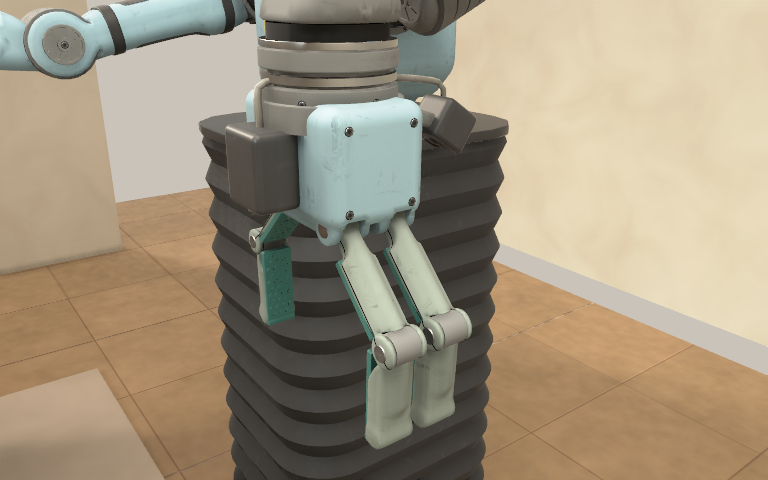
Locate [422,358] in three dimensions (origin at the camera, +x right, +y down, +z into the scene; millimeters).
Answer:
(17, 53, 292)

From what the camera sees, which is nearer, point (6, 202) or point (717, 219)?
point (717, 219)

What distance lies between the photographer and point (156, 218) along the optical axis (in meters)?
4.250

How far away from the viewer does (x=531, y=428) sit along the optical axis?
2163mm

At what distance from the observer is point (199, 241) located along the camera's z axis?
3.844m

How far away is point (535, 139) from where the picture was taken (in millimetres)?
3456

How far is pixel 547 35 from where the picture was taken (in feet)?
10.690

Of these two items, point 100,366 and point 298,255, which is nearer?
point 298,255

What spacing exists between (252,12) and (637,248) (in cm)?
260.3

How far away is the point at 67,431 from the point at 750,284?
2654mm

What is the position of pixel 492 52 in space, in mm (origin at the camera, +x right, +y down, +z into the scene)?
(598, -1033, 3577)

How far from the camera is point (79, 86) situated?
334.1 centimetres

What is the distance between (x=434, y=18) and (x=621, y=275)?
2.818 meters

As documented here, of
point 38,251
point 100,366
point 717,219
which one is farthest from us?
point 38,251

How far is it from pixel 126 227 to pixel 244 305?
3.513 meters

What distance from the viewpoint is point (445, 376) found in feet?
0.964

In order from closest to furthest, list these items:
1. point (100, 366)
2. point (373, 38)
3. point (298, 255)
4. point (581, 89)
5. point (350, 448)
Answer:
point (373, 38)
point (298, 255)
point (350, 448)
point (100, 366)
point (581, 89)

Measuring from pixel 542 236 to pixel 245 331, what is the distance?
2.862 metres

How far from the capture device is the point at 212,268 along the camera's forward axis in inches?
136.02

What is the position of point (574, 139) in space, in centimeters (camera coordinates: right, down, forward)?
(95.5, -50.4, 325.4)

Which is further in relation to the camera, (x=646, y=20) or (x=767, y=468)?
(x=646, y=20)

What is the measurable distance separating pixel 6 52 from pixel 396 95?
70.1 cm

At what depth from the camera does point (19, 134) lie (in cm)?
324.0
